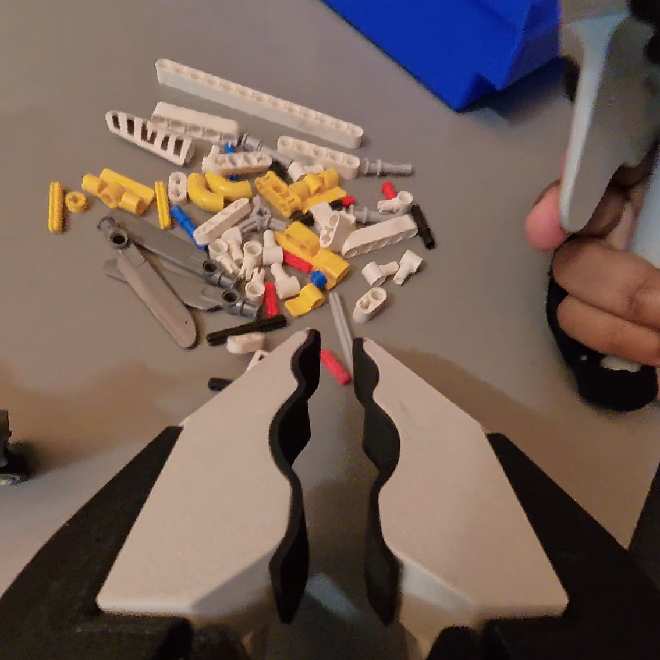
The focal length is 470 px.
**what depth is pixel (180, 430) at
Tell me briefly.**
9.5 cm, roughly.

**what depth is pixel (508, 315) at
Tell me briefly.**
21.2 cm, roughly.

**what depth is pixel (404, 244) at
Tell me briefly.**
22.3 cm, roughly.

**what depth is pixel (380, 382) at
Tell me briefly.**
11.1 cm, roughly.

